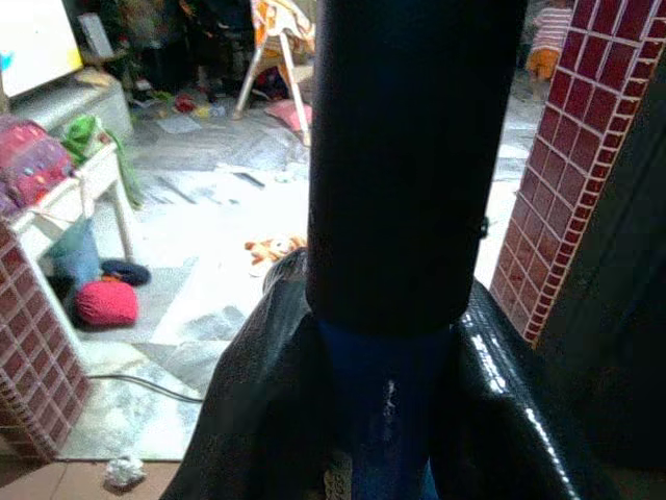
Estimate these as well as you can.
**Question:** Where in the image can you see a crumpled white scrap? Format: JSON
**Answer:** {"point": [126, 471]}

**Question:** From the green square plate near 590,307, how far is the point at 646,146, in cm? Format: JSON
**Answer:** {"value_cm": null}

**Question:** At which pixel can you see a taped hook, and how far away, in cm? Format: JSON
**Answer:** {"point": null, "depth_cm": null}

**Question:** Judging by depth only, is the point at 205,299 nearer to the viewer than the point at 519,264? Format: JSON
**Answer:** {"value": false}

